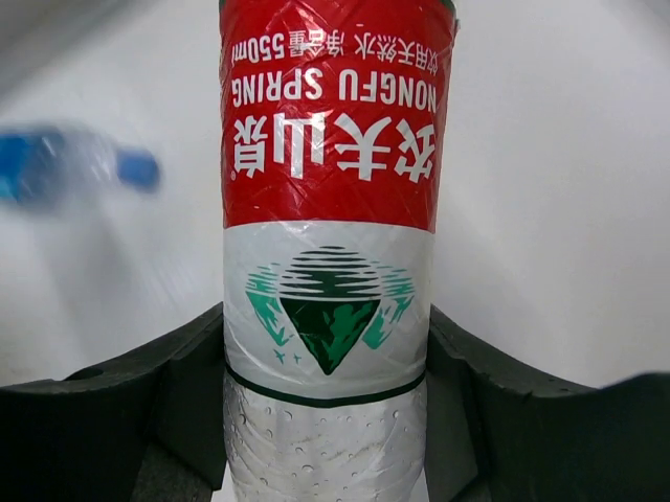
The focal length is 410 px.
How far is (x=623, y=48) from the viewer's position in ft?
1.11

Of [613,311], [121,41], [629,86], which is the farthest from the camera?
[121,41]

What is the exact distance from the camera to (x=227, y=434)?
104 mm

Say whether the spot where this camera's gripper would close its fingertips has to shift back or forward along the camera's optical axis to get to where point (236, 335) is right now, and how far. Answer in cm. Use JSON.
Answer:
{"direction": "back", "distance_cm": 5.2}

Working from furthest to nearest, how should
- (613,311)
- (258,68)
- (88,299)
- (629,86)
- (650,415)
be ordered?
(88,299)
(629,86)
(613,311)
(258,68)
(650,415)

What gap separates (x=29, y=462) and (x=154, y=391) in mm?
23

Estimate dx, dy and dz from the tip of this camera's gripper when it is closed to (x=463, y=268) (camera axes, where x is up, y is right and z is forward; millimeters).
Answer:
(3, 101, 181)

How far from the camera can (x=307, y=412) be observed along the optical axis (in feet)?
0.29

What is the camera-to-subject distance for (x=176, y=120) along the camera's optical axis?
39.1 cm

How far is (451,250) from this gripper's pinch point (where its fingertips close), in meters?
0.21

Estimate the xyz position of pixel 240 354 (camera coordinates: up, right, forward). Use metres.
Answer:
(-0.025, -0.024, 0.096)

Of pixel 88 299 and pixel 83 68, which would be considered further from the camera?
pixel 83 68

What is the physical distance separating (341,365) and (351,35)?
0.221 ft

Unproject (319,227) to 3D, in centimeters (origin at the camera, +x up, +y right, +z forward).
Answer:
(0.4, -0.5, 8.4)

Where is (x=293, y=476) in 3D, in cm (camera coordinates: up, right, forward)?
(-5.1, -1.1, 9.2)

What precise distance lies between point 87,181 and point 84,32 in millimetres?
166

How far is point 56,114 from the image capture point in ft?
1.36

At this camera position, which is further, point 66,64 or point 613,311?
point 66,64

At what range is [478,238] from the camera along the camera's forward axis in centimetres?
33.2

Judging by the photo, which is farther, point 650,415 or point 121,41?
point 121,41

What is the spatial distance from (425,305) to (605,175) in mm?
302

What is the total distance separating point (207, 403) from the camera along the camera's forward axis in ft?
0.32

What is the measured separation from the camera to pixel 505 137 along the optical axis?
341 mm

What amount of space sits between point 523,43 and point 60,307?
1.582 ft

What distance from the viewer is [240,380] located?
97 millimetres

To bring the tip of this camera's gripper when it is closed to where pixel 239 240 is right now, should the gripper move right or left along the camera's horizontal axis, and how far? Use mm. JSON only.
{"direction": "left", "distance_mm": 18}

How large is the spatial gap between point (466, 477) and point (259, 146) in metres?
0.07
